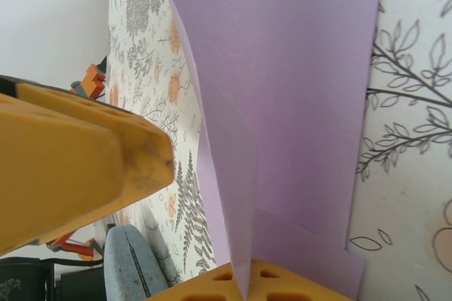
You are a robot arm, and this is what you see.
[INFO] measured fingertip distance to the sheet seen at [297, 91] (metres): 0.06
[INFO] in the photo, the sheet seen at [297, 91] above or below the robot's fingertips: above
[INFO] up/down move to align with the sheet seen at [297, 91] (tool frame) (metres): up by 0.05
